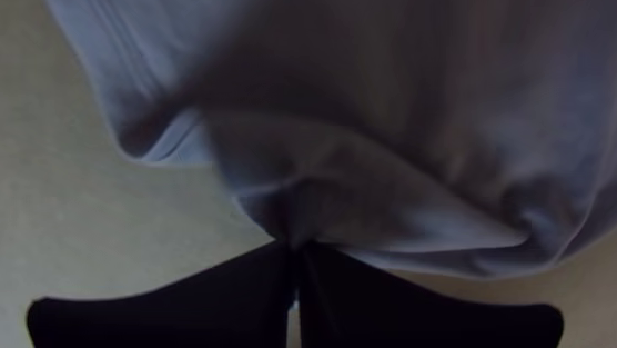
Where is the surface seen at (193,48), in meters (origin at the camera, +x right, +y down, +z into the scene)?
(-0.030, -0.033, 0.095)

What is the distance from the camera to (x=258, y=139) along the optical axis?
10.4cm

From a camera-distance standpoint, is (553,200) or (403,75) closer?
(403,75)

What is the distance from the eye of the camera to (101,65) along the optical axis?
0.10 metres

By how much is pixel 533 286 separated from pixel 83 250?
0.20 m

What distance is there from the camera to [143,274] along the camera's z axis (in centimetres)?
13.6

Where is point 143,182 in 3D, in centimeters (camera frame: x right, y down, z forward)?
(-5.5, 0.4, 12.0)

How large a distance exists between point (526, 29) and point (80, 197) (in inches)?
6.28

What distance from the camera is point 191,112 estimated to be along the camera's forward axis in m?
0.10

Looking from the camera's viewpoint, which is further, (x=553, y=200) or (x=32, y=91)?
(x=553, y=200)

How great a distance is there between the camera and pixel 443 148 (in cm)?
11.3

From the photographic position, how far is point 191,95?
0.10m

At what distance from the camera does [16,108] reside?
10.6cm

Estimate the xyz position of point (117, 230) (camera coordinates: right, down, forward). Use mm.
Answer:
(-70, 22, 128)

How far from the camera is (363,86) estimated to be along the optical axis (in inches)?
4.05

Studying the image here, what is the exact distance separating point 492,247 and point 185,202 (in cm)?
11.1

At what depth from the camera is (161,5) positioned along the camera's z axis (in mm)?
89

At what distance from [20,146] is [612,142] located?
8.77 inches

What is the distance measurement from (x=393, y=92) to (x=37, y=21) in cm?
11.5

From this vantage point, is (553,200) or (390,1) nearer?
(390,1)

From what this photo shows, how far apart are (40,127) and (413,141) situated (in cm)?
12.4
